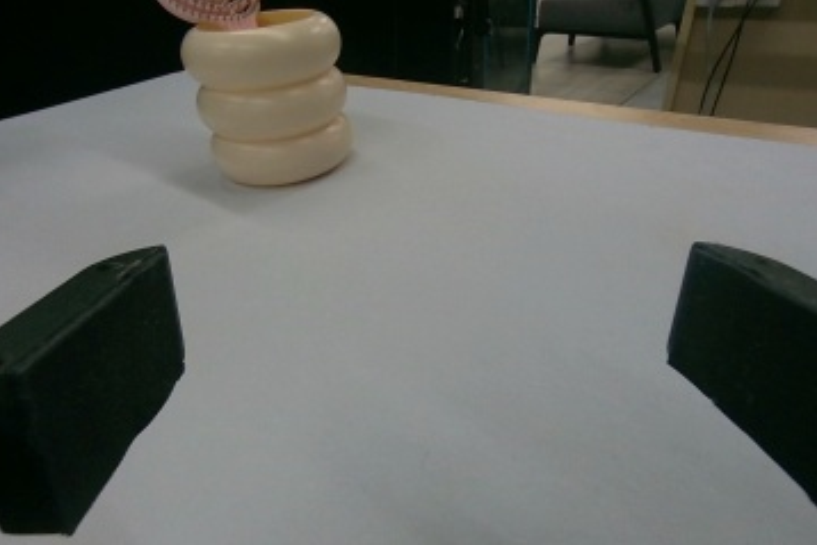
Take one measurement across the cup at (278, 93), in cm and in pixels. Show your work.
Actual size ≈ 9.9 cm
Edges: (197, 105), (346, 84)
Size in the image = √((346 - 197)² + (105 - 84)²) = 150 px
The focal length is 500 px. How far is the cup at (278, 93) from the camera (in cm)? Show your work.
Depth = focal length × actual size / size in the image = 500 × 9.9 / 150 = 33.0 cm
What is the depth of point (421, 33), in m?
1.47
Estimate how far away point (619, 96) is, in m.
2.65
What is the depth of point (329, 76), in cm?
32.7
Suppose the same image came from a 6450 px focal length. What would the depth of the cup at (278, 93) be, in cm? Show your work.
Depth = focal length × actual size / size in the image = 6450 × 9.9 / 150 = 425.7 cm
